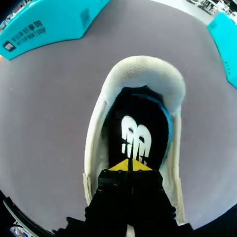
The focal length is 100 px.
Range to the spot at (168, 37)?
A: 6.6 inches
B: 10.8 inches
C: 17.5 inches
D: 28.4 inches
A
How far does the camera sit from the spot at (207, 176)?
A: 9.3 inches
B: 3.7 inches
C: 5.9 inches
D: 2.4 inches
C
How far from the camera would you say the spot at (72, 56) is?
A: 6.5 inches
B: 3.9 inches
A
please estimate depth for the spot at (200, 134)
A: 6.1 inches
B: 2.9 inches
A
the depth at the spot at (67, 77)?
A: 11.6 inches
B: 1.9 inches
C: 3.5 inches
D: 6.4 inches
D
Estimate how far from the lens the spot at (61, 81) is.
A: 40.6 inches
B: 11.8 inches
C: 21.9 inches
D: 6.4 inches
D
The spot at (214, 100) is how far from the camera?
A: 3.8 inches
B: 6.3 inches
B
